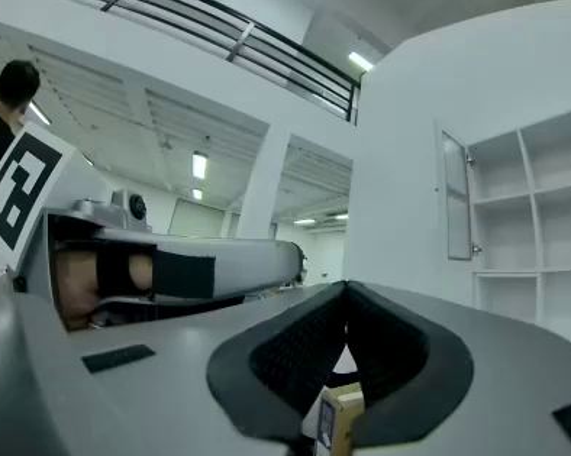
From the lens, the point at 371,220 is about 171 cm away.
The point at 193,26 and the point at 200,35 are 17 cm apart.
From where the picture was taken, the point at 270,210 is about 182 cm away.
